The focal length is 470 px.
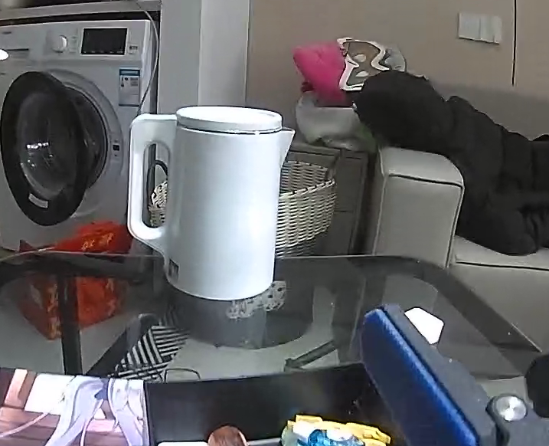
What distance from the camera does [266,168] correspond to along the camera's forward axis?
1.836ft

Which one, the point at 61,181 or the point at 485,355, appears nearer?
the point at 485,355

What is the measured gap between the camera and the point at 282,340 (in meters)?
0.508

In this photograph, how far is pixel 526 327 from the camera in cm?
102.8

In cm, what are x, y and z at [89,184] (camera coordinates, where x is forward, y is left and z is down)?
(135.8, 56.2, -11.4)

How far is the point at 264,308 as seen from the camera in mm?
573

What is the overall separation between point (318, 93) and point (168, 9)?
0.522 m

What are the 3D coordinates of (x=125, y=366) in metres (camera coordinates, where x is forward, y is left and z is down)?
(0.428, 0.139, 0.143)

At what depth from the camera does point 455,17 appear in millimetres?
1542

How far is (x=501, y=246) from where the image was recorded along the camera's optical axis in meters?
1.042

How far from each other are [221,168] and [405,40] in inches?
52.99

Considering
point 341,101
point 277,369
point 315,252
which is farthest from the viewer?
point 341,101

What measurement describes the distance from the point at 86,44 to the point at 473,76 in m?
1.357

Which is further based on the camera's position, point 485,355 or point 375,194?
point 375,194

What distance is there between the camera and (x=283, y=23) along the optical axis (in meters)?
1.672

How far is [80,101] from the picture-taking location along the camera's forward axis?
1.269m

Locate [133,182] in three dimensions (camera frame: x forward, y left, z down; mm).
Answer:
(564, 174, -49)

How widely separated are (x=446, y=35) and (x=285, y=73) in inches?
25.14

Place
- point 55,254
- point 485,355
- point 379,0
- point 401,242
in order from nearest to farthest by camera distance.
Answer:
point 485,355 < point 55,254 < point 401,242 < point 379,0

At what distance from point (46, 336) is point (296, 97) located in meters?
1.464

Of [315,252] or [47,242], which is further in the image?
[47,242]

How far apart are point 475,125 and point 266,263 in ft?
3.002

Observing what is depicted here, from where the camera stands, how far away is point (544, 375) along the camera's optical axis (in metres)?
0.135
